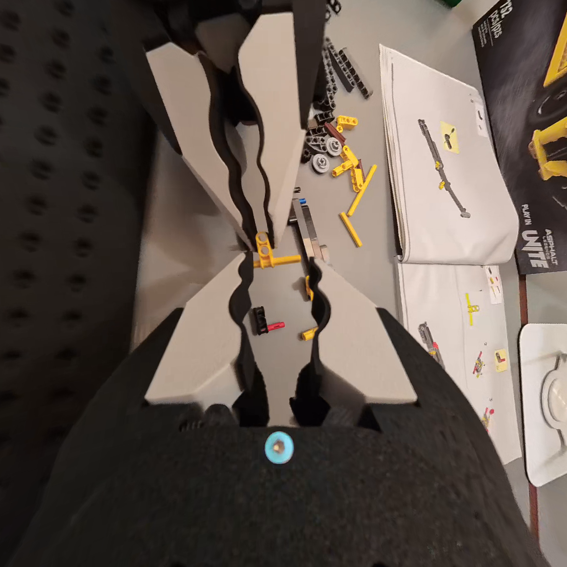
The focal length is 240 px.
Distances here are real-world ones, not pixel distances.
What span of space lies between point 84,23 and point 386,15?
13.10 inches

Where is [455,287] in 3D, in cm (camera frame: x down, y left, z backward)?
(0.5, -21.5, -29.6)

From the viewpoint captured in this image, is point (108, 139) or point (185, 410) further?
point (108, 139)

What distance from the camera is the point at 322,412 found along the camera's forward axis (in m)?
0.215

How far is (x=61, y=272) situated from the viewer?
138 millimetres

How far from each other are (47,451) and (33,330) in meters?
0.066

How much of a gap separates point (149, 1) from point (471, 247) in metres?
0.353

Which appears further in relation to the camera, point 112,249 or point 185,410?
point 112,249

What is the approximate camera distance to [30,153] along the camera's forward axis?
13.7 cm

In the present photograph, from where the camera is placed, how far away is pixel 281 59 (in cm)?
10.3

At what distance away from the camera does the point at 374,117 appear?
0.273 meters

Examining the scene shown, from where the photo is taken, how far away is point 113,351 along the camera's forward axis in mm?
150

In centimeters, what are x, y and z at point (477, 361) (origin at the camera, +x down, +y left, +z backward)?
(10.0, -24.7, -30.3)

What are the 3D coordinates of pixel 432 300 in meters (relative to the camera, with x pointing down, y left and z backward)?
(0.020, -0.176, -0.280)

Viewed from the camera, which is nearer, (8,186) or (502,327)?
(8,186)

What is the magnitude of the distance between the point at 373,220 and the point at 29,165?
0.897ft

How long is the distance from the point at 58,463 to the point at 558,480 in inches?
24.18

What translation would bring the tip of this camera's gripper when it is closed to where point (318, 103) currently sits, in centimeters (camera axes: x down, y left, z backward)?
(-16.2, -3.6, -8.2)

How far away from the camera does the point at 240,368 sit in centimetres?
7.1

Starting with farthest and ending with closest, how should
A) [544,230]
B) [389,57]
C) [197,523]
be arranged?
1. [544,230]
2. [389,57]
3. [197,523]

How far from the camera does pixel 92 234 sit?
146mm

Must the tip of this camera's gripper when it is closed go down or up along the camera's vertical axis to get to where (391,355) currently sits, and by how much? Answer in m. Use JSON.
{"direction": "down", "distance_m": 0.038}

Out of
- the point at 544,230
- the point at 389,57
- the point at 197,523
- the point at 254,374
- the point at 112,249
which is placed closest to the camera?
the point at 197,523

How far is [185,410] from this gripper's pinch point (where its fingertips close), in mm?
106

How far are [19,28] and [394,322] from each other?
0.260m

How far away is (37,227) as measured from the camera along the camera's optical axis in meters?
0.136

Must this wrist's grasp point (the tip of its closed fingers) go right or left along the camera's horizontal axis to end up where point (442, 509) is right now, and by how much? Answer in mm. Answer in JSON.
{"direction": "right", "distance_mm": 29}
